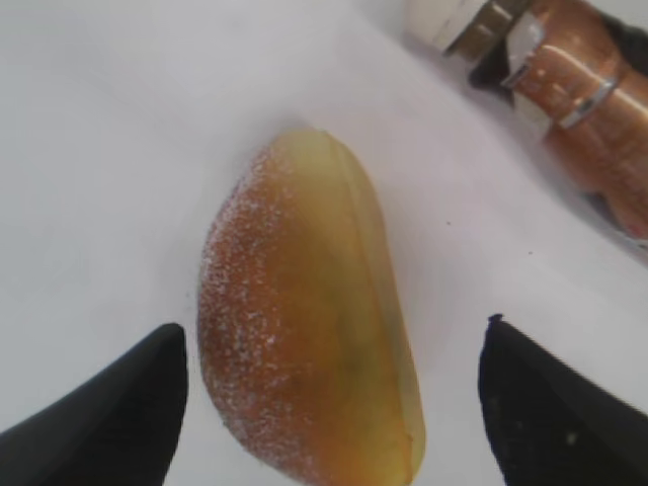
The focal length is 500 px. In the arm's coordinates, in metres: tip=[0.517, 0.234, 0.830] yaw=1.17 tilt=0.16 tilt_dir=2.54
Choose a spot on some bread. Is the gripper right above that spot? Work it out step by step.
Bread: at (309, 323)
Going straight down, the gripper lands at: (332, 344)
Error right in the image ~ -0.005 m
Error up in the image ~ 0.005 m
Image right, in the arm's axes = (cos(yaw), sin(yaw)) = (cos(1.17), sin(1.17)) = (0.390, 0.921)
Image up, in the arm's axes = (-sin(yaw), cos(yaw)) = (-0.921, 0.390)
Move = error right * image right + error up * image up = -0.005 * (0.390, 0.921) + 0.005 * (-0.921, 0.390) = (-0.007, -0.003) m
Goal = tip + move = (0.517, 0.234) + (-0.007, -0.003) = (0.510, 0.231) m
Distance to move = sqrt((-0.007)**2 + (-0.003)**2) = 0.008 m
Lined up (within 0.02 m)? 0.008 < 0.02, so yes
